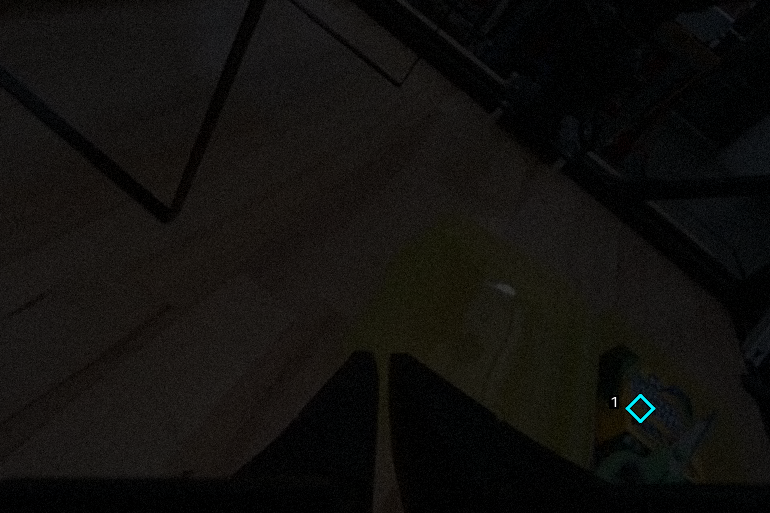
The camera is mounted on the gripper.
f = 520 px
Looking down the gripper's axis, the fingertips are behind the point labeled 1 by 210 mm.
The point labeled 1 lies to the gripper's right.
